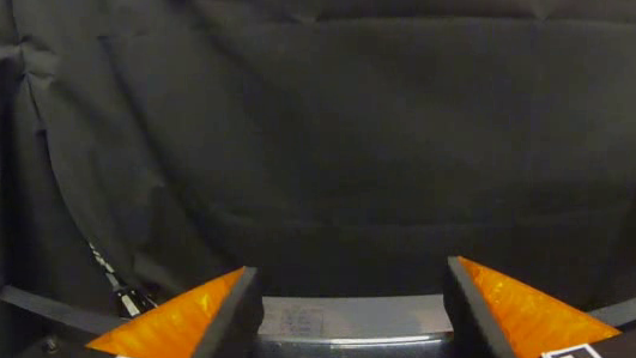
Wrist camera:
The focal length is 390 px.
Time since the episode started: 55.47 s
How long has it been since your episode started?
55.47 seconds
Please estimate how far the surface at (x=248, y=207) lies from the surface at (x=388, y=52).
42.5 cm
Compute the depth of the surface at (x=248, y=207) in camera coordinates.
75.8 cm
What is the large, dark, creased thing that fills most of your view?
It is a sheet of cloth hanging like a curtain.
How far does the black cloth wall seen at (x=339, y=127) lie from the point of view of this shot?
63.4 cm
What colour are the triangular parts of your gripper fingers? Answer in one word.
Orange
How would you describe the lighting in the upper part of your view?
Dim and dark
